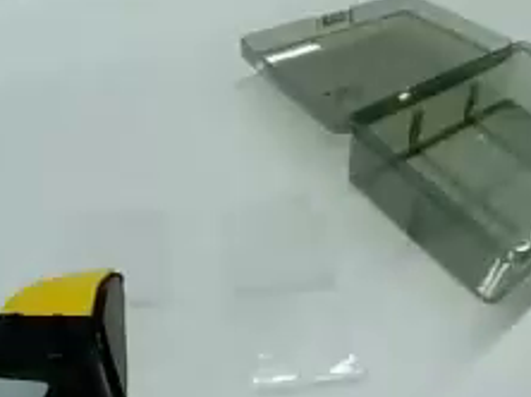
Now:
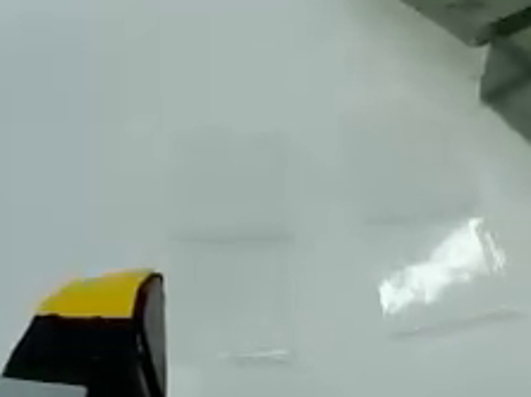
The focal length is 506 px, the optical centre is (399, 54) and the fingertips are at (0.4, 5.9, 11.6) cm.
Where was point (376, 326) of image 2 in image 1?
[239, 385]
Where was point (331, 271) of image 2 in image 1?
[202, 335]
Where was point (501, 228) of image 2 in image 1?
[356, 303]
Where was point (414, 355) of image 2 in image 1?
out of view
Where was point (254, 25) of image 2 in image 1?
[153, 112]
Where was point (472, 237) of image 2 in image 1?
[329, 310]
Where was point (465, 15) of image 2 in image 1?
[336, 104]
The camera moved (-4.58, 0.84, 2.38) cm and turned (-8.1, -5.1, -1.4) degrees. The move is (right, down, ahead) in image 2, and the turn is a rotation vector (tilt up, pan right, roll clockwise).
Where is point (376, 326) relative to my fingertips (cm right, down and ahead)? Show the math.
In image 1: (239, 385)
Lens distortion: too large to triangulate
Estimated depth ≈ 16.8 cm
Right of the camera ≈ -0.9 cm
Down from the camera ≈ 10.1 cm
From the fingertips = (right, down, depth) - fingertips = (-0.9, 10.1, 16.8) - (0.4, 5.9, 11.6) = (-1.3, 4.2, 5.2) cm
If I closed now, would that point be between the fingertips? no
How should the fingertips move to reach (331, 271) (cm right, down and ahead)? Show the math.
In image 1: (202, 335)
Lens distortion: too large to triangulate
Estimated depth ≈ 18.4 cm
Right of the camera ≈ -2.7 cm
Down from the camera ≈ 8.5 cm
From the fingertips = (right, down, depth) - fingertips = (-2.7, 8.5, 18.4) - (0.4, 5.9, 11.6) = (-3.1, 2.6, 6.8) cm
If I closed now, would that point be between the fingertips? no
